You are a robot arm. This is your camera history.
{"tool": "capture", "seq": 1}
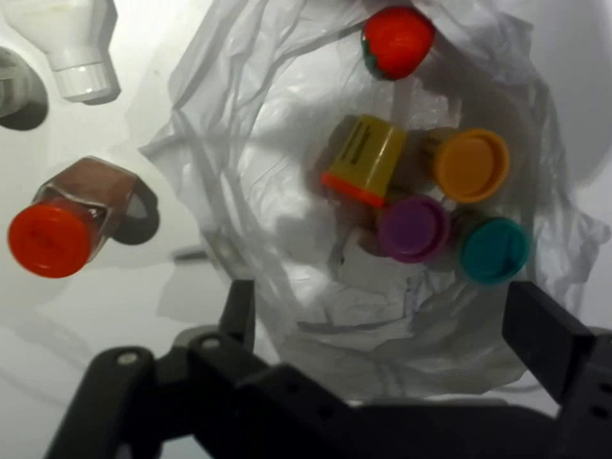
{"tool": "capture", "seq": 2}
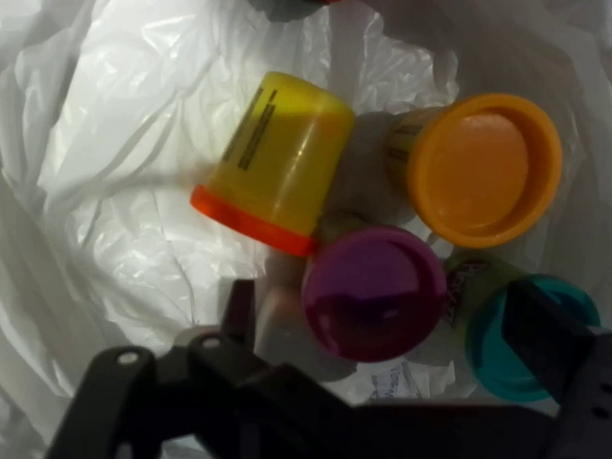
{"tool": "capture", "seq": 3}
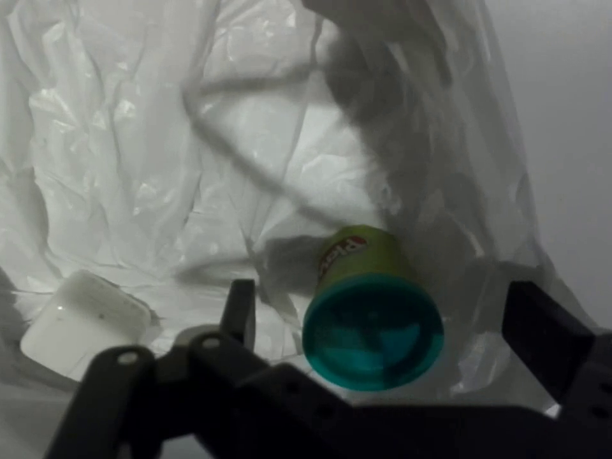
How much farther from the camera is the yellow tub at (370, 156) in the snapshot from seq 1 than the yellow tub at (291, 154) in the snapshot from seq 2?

16.6 cm

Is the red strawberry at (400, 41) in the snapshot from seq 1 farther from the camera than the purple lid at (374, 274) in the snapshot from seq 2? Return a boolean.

true

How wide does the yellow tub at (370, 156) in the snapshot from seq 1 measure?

~4.2 cm

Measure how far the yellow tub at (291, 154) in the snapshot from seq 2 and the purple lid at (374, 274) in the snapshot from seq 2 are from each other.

~5.1 cm

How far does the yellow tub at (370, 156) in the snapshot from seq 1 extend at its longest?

~5.9 cm

